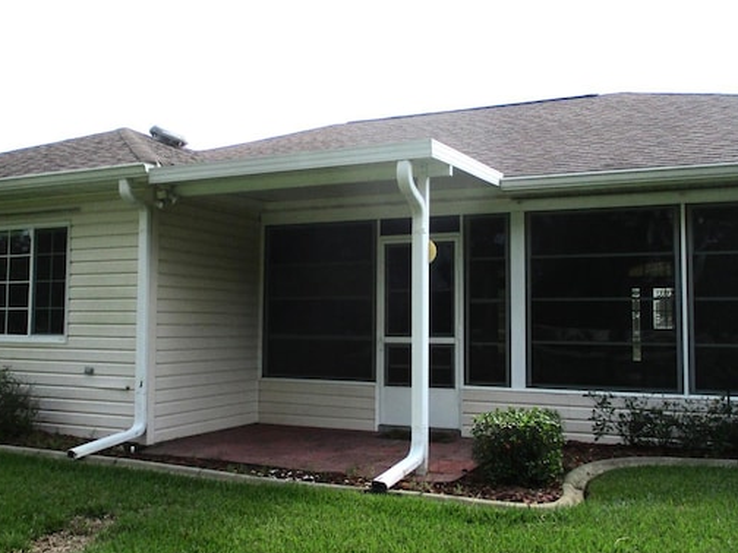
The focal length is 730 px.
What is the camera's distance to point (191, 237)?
8161mm

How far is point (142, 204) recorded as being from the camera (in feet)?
24.5

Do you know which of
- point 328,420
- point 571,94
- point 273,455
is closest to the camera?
point 273,455

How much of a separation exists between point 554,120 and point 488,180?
343cm

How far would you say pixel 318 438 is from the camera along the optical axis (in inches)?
314

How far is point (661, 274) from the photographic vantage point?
24.1ft

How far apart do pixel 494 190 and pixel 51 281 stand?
5001 millimetres

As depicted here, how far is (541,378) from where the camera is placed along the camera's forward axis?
7.63m

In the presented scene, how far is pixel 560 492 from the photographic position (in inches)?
217

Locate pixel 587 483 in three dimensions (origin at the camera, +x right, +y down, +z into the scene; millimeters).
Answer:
(1716, 1623, 5827)

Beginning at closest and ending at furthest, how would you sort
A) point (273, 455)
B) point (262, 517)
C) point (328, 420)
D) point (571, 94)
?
1. point (262, 517)
2. point (273, 455)
3. point (328, 420)
4. point (571, 94)

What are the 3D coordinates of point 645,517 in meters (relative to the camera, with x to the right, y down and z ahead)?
(1.75, 1.53, 4.73)

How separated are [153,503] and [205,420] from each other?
3.02 m

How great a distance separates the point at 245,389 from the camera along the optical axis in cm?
892

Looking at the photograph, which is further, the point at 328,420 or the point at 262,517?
the point at 328,420

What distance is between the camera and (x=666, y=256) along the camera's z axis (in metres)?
7.30

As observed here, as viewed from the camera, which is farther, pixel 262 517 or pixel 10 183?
pixel 10 183

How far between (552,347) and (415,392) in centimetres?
216

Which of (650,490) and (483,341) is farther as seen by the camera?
(483,341)

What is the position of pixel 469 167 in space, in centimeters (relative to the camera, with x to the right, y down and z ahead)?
(89, -97, 650)

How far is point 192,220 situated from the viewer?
26.9 ft

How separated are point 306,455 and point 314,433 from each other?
1.25 metres

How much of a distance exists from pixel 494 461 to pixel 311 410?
3.41 m
